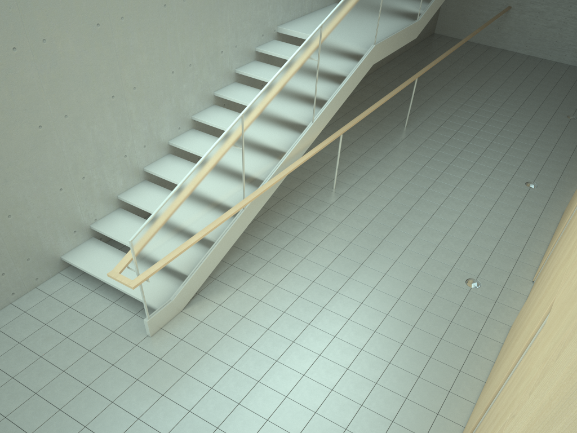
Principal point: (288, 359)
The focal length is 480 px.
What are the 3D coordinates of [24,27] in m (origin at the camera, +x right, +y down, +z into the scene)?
(-2.26, -2.85, 4.10)

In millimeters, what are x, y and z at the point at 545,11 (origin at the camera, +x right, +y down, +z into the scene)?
(5940, -8056, 11078)

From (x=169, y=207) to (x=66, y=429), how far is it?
2.19 metres

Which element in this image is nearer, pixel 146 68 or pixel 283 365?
pixel 283 365

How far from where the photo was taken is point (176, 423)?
14.2ft

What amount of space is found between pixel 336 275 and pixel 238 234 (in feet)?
4.15

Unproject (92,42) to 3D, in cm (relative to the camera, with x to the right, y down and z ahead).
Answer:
(-192, -310, 468)

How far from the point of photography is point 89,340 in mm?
4901

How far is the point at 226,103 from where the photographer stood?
22.2 feet

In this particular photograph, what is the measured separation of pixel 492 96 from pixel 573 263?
9185 millimetres

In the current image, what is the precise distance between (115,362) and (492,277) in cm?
454

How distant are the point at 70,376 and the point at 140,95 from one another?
330cm

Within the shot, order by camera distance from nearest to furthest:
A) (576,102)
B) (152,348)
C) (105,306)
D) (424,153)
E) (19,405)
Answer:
(19,405), (152,348), (105,306), (424,153), (576,102)

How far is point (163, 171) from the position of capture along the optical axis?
594cm

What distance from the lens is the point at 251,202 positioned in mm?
5243

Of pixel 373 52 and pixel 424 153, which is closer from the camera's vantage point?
pixel 373 52

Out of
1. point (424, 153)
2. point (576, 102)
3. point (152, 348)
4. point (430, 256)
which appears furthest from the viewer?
point (576, 102)

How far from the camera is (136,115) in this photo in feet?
18.1

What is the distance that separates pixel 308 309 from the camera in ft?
17.7

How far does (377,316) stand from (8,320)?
395 centimetres

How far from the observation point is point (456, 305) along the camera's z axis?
5566mm

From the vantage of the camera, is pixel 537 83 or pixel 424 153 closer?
pixel 424 153

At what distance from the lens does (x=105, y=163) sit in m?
5.44
